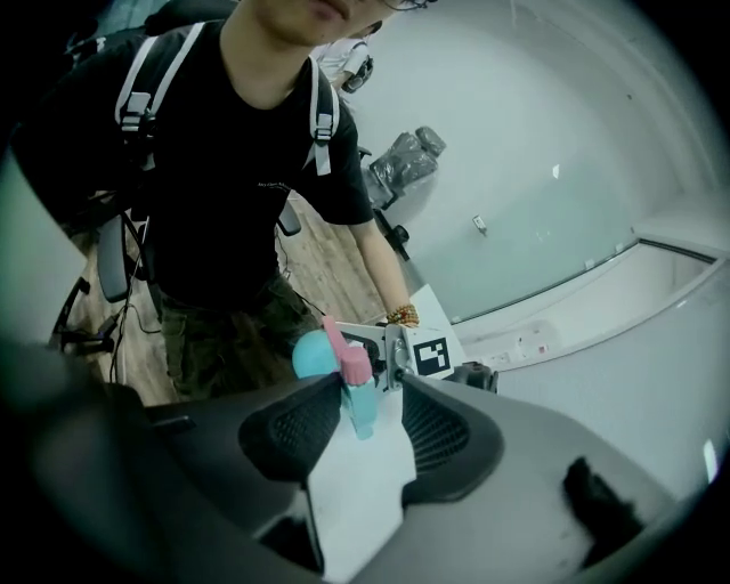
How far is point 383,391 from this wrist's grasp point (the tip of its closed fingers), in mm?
178

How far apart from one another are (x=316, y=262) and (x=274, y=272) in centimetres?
86.5

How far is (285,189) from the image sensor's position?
1.015 ft

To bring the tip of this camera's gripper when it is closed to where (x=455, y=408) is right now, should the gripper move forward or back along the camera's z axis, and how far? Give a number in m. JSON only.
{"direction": "back", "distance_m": 0.045}

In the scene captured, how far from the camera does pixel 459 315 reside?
182.0 cm

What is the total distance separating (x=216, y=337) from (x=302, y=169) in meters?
0.52

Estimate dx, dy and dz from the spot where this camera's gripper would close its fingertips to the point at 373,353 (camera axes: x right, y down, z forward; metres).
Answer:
(0.015, 0.041, 0.149)

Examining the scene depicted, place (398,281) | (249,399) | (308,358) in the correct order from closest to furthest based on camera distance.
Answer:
(249,399)
(308,358)
(398,281)

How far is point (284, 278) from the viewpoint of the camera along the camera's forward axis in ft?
1.96

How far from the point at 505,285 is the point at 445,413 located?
1892 mm

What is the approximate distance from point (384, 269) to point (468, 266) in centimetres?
160.0

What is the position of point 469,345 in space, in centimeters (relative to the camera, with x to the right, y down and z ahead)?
(123.1, 65.5, 188.1)

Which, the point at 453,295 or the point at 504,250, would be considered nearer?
the point at 504,250

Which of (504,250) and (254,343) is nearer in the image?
(254,343)

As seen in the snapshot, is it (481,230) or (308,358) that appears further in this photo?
(481,230)

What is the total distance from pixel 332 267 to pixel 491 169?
5.731 ft

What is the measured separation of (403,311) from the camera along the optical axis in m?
0.37

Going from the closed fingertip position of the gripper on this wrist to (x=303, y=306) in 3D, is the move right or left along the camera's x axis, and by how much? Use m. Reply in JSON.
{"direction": "left", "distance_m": 0.230}

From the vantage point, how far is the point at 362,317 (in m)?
1.45

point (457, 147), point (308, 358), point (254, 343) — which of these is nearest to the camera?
point (308, 358)

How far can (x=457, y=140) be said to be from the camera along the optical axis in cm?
126.4

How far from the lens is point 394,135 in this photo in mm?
1543

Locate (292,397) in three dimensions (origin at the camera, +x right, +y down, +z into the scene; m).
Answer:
(-0.037, 0.051, 0.071)

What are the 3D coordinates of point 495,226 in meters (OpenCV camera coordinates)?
(1.204, -0.618, 1.359)

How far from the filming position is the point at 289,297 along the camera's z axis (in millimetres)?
570

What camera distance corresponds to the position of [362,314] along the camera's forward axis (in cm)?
146.8

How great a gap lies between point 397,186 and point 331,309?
52.62 inches
